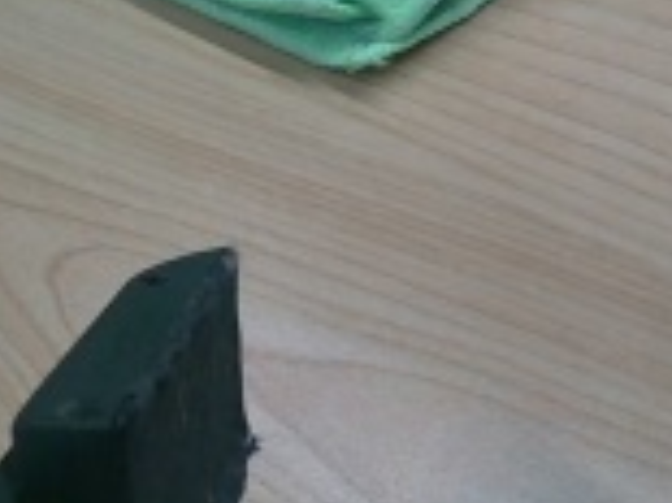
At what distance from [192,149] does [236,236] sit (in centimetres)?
2.7

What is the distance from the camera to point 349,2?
18.9 centimetres

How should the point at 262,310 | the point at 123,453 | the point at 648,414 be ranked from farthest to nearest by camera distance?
the point at 262,310 > the point at 648,414 > the point at 123,453

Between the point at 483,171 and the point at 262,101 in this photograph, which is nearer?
the point at 483,171

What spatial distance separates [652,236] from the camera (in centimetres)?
15.5

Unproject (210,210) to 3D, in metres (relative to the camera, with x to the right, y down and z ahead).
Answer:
(-0.022, -0.007, 0.175)

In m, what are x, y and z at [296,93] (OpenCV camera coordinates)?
(-0.008, -0.032, 0.194)

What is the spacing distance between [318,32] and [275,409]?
85 millimetres

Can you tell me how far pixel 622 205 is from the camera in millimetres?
161

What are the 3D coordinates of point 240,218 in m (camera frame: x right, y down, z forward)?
(-0.017, -0.006, 0.173)

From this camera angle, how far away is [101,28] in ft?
0.722

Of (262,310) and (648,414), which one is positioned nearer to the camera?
(648,414)

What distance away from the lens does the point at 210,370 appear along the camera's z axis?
0.085 metres

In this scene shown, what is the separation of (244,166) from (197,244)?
0.066 feet

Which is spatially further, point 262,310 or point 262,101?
point 262,101

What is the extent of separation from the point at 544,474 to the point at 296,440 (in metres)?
0.036

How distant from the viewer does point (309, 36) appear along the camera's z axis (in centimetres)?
19.4

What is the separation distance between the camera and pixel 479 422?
5.40 inches

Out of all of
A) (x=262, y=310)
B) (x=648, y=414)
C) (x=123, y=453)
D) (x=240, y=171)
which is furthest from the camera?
(x=240, y=171)

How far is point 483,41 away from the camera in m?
0.196

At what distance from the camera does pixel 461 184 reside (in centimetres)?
17.0

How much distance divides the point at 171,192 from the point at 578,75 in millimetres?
83

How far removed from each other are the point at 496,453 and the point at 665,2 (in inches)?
4.49
